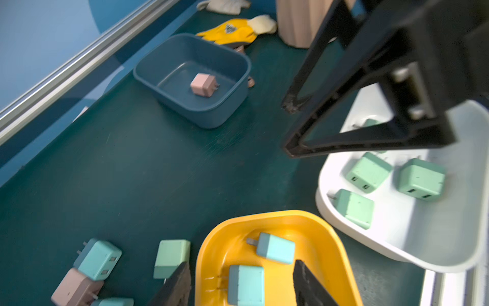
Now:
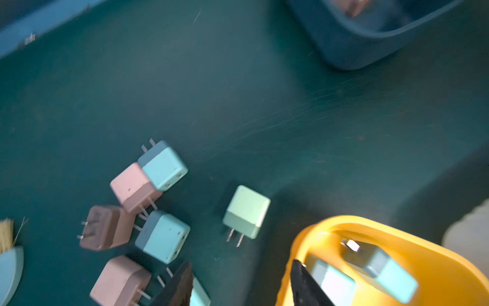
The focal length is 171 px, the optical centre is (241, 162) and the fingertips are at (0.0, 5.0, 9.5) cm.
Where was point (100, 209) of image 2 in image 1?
out of view
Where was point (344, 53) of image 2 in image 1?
[205, 120]
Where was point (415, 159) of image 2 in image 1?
[280, 159]
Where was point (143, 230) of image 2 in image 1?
out of view
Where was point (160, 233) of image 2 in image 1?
out of view
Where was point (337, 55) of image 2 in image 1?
[203, 123]
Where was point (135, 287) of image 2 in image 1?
out of view
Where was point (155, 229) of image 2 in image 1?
out of view
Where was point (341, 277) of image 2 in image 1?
[251, 269]
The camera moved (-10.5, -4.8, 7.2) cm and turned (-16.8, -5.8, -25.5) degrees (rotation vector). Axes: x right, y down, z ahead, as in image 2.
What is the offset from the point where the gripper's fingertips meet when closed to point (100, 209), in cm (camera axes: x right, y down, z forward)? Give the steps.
In image 1: out of view, so can't triangulate
Depth by eye ≈ 18.0 cm
Right of the camera ≈ -14.9 cm
Down from the camera ≈ 4.5 cm
From the fingertips = (right, down, depth) - fingertips = (-14.9, 4.5, 18.0) - (0.0, 5.0, 9.5) = (-14.9, -0.5, 8.5) cm
Is that point where the fingertips would close? no
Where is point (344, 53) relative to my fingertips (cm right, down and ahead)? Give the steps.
In image 1: (205, 120)
Lens distortion: small
With the camera's turn undone = (205, 120) rotated by (16.8, 5.8, 25.5) degrees = (255, 54)
Disparity in x = 255 - 344 = -89 px
Pixels from centre = 255 - 241 = 14 px
Depth = (focal length * move right - pixels from centre * move ahead) / disparity = (171 * (-10.5) - 14 * 7.2) / (-89) = (-1795.5 - 100.8) / (-89) = -1896.3 / (-89) = 21.3 cm
Right of the camera ≈ 12.8 cm
Down from the camera ≈ -12.8 cm
From the fingertips = (right, down, depth) - fingertips = (12.8, -12.8, 21.3) - (0.0, 5.0, 9.5) = (12.8, -17.8, 11.8) cm
Is that point where the fingertips would close? no
